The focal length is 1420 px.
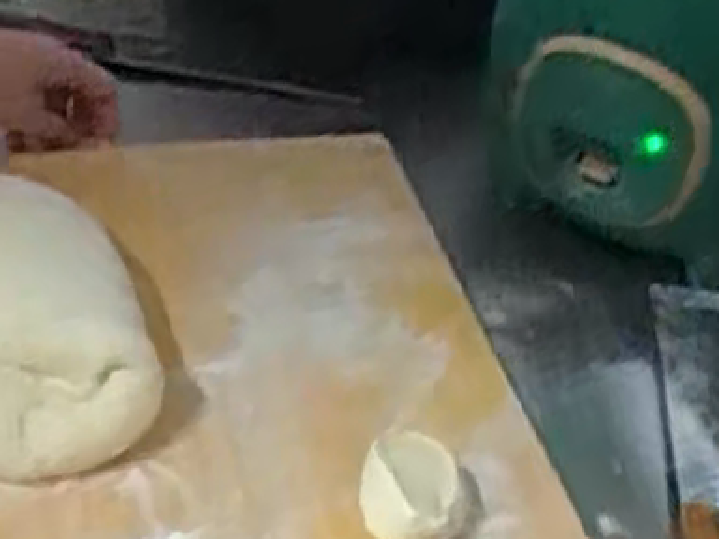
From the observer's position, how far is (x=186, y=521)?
655mm

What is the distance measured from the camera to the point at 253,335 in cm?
77.8

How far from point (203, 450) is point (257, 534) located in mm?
60

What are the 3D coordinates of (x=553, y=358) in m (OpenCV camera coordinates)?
(0.111, 0.051, 0.818)

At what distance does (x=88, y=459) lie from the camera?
0.672 m

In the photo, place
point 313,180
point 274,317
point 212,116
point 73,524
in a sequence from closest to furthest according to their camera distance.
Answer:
point 73,524 → point 274,317 → point 313,180 → point 212,116

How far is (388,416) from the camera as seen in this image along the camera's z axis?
0.723 metres

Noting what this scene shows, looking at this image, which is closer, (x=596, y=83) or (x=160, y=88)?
(x=596, y=83)

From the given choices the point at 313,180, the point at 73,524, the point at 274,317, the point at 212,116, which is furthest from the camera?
the point at 212,116

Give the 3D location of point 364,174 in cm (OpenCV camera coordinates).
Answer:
(0.3, -6.1, 92.0)

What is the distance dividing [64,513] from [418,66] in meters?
0.473

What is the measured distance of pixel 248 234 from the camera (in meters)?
0.863

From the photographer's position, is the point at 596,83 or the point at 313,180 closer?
the point at 596,83

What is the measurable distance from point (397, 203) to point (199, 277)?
15.0 cm

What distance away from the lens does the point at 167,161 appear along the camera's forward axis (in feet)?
3.030

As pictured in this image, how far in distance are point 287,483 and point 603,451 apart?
0.183 meters

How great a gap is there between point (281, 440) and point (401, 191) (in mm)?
253

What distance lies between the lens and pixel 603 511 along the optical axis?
2.366 ft

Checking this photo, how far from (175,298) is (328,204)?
14.4 cm

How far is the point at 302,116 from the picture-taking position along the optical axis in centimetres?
101.7

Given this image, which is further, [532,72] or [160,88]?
[160,88]

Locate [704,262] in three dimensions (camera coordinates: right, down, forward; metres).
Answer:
(0.208, -0.004, 0.869)

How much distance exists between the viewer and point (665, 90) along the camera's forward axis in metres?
0.799
